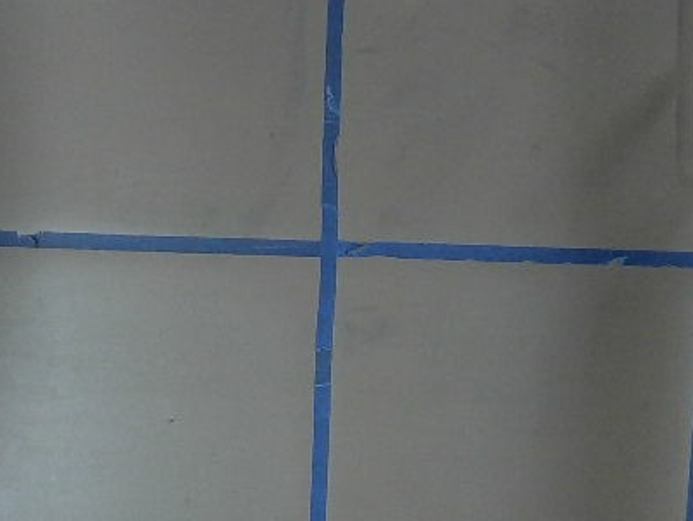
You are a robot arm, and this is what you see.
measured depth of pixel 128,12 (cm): 47.2
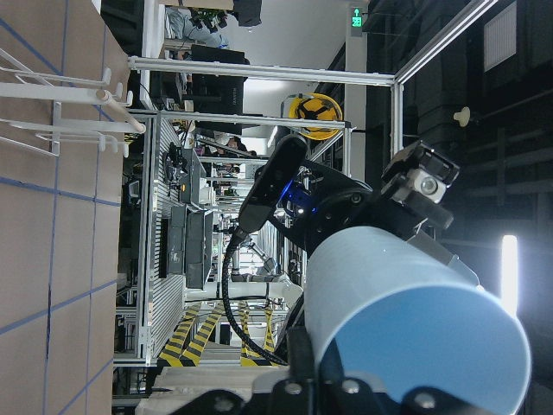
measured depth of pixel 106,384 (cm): 119.1
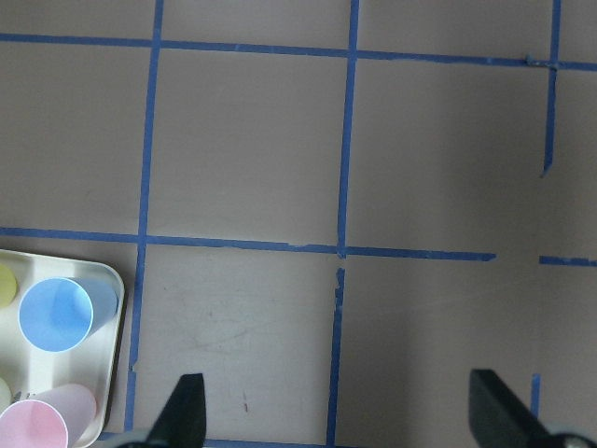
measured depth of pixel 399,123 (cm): 52.0
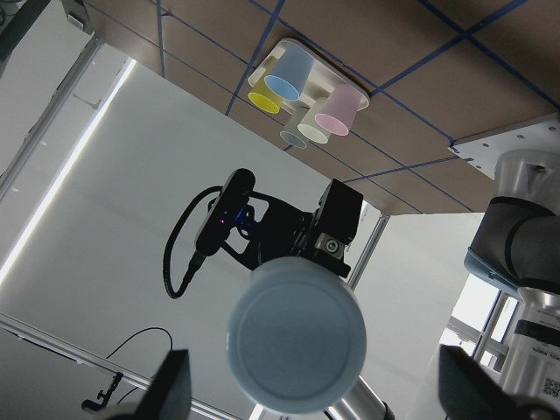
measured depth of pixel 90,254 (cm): 228.5
